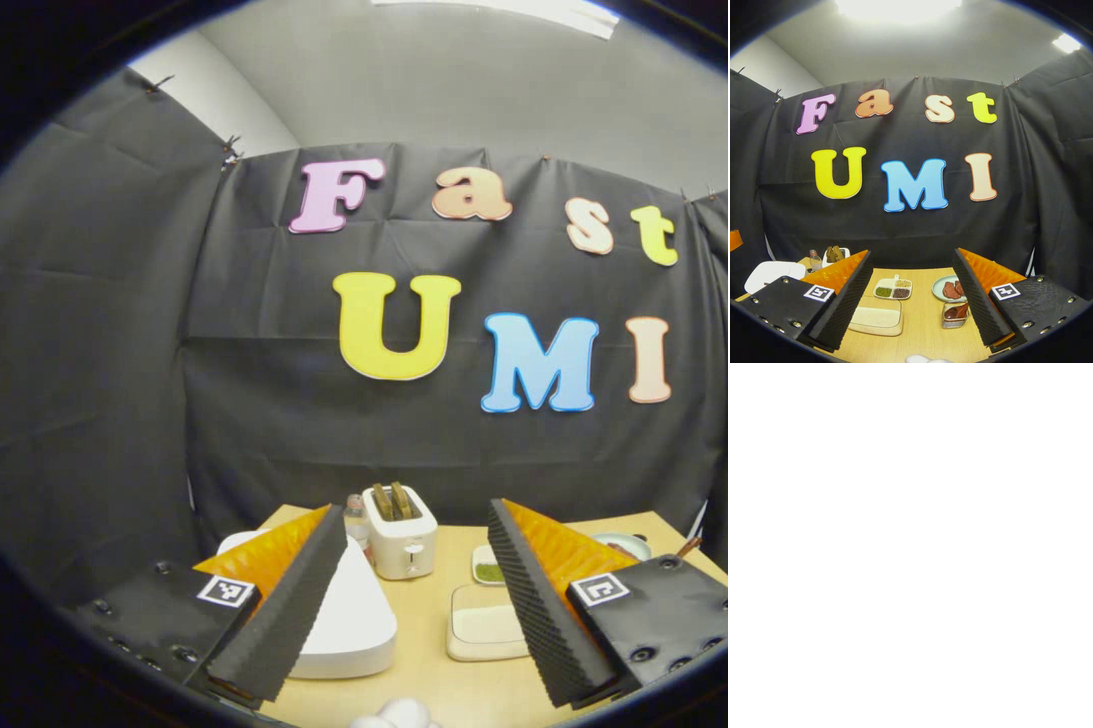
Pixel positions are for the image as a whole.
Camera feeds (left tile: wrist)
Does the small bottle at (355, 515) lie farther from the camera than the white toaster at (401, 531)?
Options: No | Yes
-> Yes
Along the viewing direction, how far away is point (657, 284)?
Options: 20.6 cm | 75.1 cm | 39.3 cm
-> 75.1 cm
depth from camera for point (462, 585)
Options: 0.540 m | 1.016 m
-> 0.540 m
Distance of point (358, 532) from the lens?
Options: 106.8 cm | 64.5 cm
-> 64.5 cm
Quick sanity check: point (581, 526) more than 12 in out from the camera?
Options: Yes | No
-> Yes
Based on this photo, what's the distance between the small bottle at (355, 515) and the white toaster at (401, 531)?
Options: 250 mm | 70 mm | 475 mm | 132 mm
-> 132 mm
